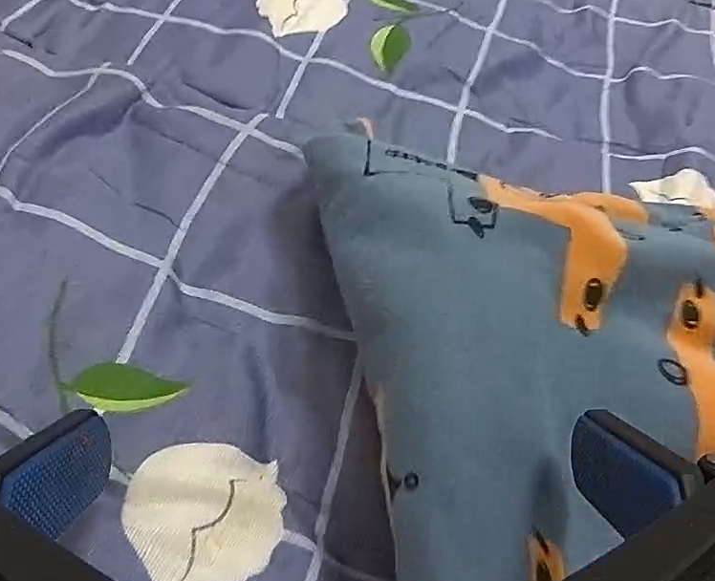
So how far away from us is the purple checked bedspread located at (45, 45) in this picture? Measure in inches. No need to be exact. Say it as you would aloud.
=> Ten inches
What's the distance from my viewpoint to the spot at (430, 204)? Measure in inches. No need to be exact. Say it as you would aloud.
=> Seven inches
So how far away from us is the spot at (684, 571) in this picture? Measure in inches. No need to be exact. Say it as you would aloud.
=> Three inches
What depth would a depth sensor at the camera report for the spot at (500, 340)? Measure in inches. No need to be exact. Say it as you would aloud.
=> Six inches
Work out which of the spot at (259, 250) and the spot at (37, 28) is closer to the camera.
=> The spot at (259, 250)
Which one is closer to the lens, the spot at (612, 356) or the spot at (508, 517), in this image?
=> The spot at (508, 517)
